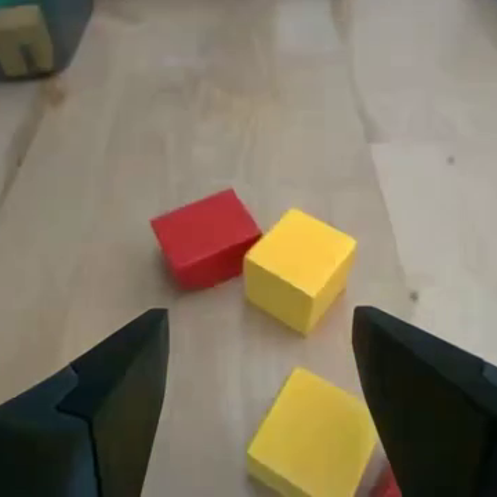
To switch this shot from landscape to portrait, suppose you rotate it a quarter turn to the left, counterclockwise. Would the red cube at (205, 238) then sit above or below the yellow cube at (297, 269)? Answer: below
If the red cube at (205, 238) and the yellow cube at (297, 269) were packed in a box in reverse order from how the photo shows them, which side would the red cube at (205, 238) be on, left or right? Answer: right
